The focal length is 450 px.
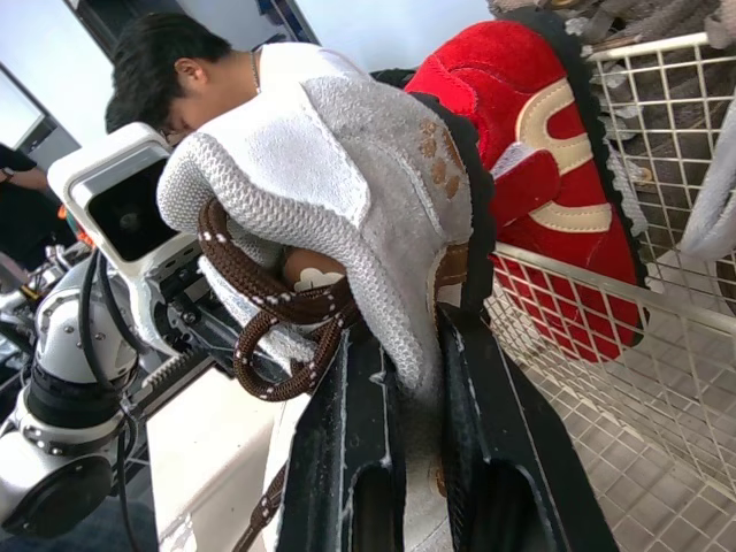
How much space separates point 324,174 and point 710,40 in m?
0.140

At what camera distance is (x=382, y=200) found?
0.249 ft

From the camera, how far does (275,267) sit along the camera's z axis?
8.4 cm

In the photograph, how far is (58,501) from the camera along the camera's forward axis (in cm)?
29.0

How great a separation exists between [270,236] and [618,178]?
0.182 meters

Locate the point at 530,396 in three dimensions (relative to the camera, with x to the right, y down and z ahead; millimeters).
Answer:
(24, 17, 65)

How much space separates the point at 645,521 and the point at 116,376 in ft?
1.021

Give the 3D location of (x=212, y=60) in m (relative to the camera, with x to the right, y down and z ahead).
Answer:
(-0.294, -0.412, 0.838)

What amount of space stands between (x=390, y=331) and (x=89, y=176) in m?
0.158

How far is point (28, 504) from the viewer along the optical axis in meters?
0.280

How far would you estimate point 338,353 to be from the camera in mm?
71

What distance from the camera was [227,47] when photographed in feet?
2.816

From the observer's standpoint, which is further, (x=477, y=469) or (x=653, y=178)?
(x=653, y=178)

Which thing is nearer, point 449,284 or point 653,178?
point 449,284

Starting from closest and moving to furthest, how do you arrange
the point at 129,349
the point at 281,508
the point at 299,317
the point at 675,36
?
the point at 281,508 → the point at 299,317 → the point at 675,36 → the point at 129,349

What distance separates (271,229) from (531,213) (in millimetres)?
126

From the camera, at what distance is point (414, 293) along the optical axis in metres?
0.075

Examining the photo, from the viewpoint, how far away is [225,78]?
84.9 centimetres

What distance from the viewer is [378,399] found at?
0.063 m

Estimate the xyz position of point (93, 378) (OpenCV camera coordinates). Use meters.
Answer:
(-0.174, 0.063, 0.282)

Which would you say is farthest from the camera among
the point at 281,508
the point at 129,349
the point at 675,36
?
the point at 129,349

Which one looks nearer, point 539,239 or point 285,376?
point 285,376
